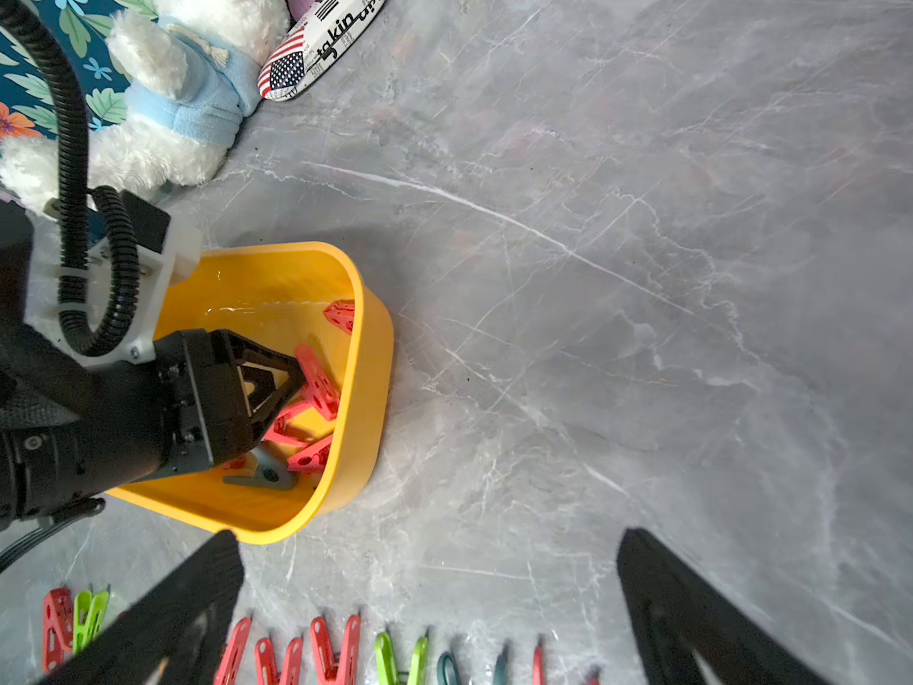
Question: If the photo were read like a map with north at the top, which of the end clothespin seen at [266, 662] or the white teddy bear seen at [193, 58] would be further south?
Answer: the end clothespin

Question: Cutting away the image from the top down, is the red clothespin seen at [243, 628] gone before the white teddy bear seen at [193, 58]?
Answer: no

